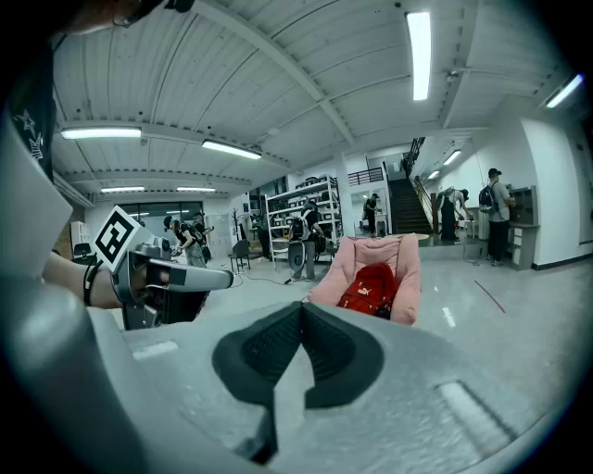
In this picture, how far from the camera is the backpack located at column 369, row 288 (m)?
0.95

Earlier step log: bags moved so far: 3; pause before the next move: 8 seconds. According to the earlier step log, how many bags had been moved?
The log says 3 bags had been moved.

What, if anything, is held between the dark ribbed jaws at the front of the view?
Nothing

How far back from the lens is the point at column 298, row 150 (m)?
3.75

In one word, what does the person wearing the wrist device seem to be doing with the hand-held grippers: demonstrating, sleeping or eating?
Demonstrating

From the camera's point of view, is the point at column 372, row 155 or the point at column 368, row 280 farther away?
point at column 372, row 155

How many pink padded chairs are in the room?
Just one

